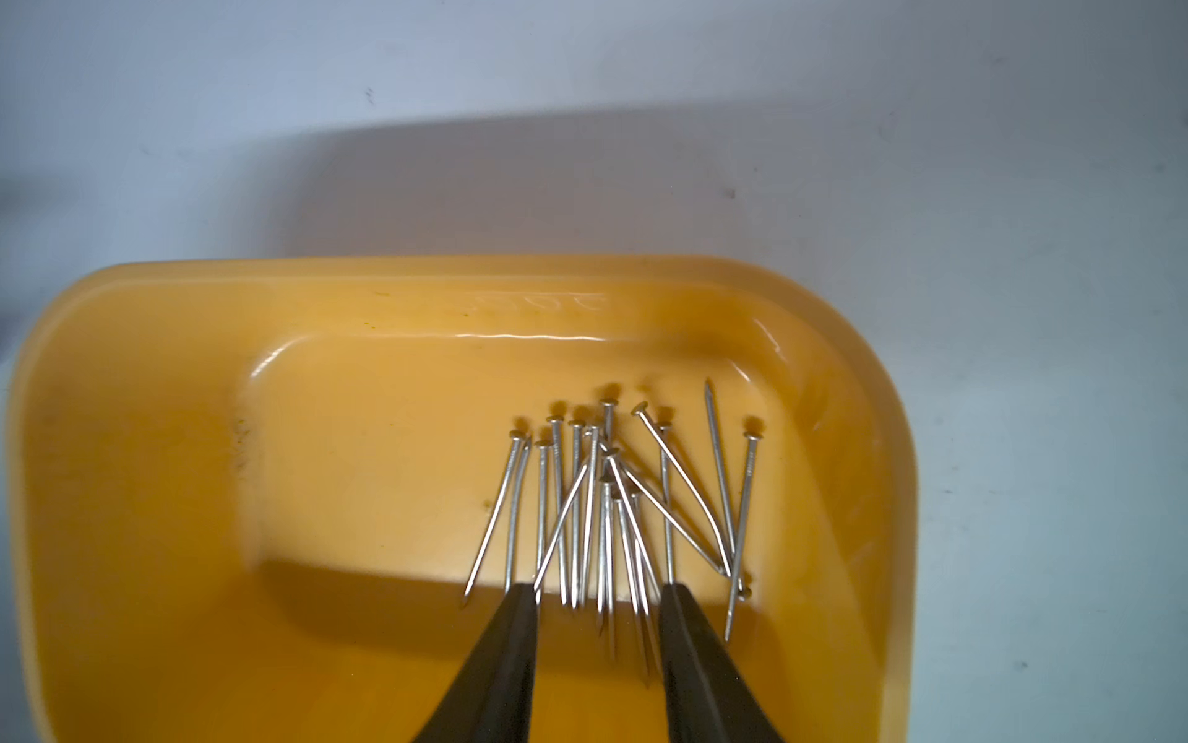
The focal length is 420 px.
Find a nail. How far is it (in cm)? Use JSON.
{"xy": [517, 437], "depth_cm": 16.1}
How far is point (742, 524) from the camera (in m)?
0.152
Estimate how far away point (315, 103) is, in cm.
17.0
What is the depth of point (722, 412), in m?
0.153
